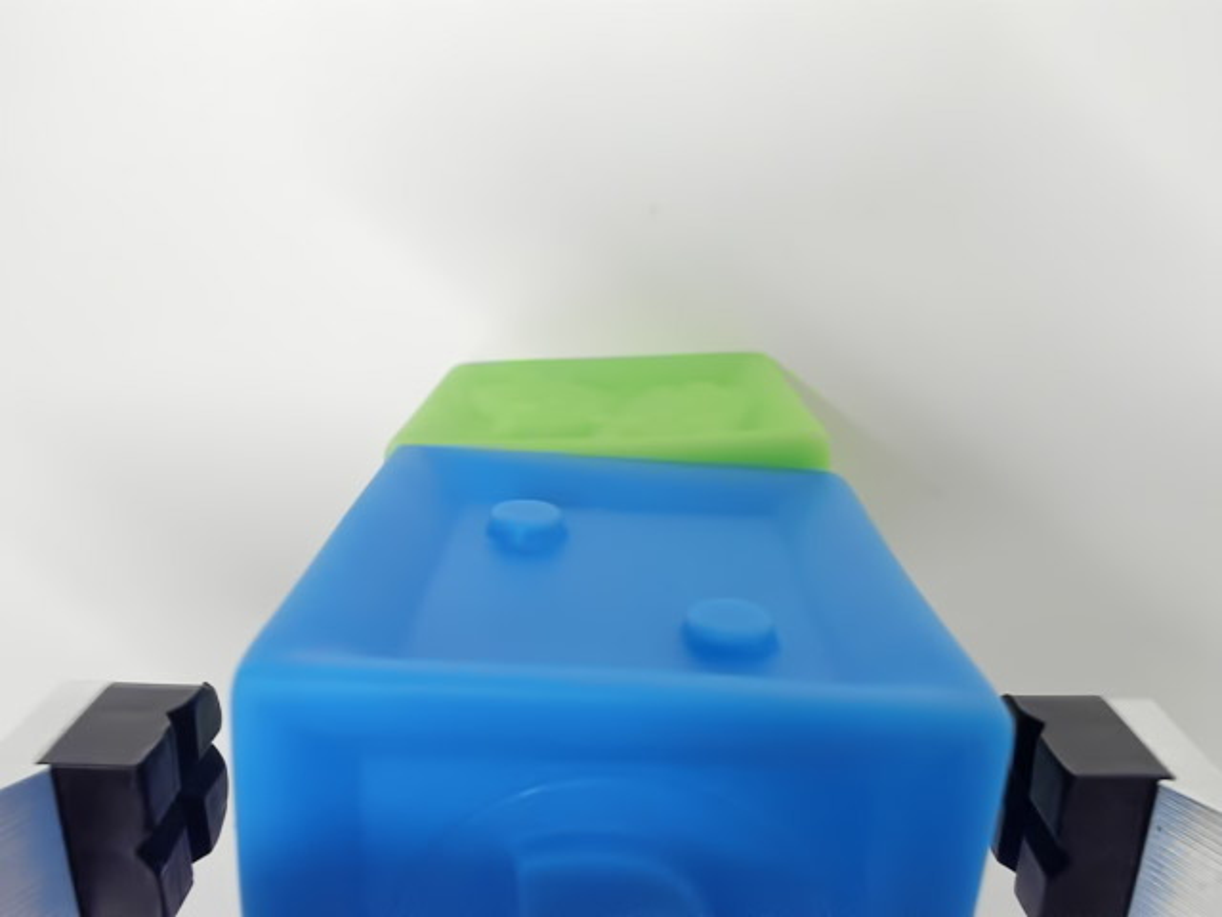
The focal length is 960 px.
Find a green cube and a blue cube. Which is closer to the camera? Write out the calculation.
Green cube: at (715, 409), depth ≈ 13.3 cm
Blue cube: at (558, 686), depth ≈ 6.9 cm
Compare the depths: 6.9 < 13.3
Closer to the camera: blue cube
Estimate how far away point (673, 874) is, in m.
0.071
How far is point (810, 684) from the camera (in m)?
0.070
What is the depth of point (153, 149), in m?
0.157
